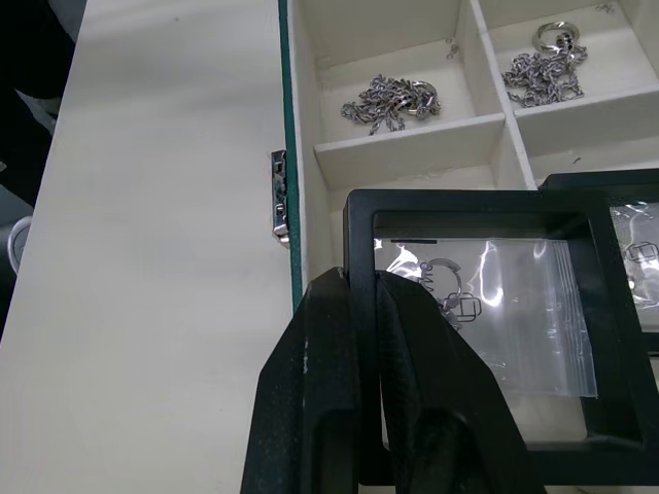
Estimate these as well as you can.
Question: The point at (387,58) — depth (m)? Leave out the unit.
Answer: 0.213

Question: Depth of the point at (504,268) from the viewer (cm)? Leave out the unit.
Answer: 11.1

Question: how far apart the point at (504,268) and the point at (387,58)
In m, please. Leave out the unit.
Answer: 0.147

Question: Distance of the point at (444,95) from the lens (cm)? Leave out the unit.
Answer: 19.9

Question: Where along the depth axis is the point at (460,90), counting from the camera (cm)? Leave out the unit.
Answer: 19.8

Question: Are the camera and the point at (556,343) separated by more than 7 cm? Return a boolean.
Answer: true

